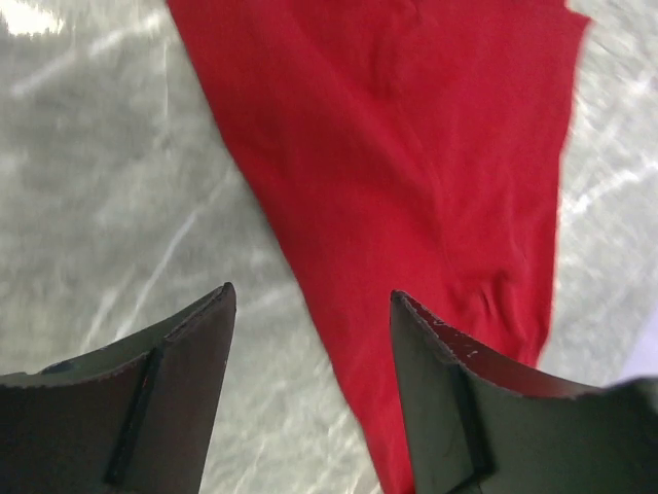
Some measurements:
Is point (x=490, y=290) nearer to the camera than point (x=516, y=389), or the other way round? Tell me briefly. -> Pretty sure it's point (x=516, y=389).
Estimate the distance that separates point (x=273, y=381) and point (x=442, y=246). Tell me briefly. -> It's about 5.6 inches.
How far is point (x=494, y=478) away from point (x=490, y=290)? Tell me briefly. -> My estimate is 11.5 inches.
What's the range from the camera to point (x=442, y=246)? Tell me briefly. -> Maybe 10.8 inches.
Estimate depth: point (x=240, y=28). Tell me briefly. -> I'd say 6.4 inches.
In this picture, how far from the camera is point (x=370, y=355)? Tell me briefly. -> 11.0 inches, roughly.
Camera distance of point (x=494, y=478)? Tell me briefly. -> Point (x=494, y=478) sits about 2.5 inches away.
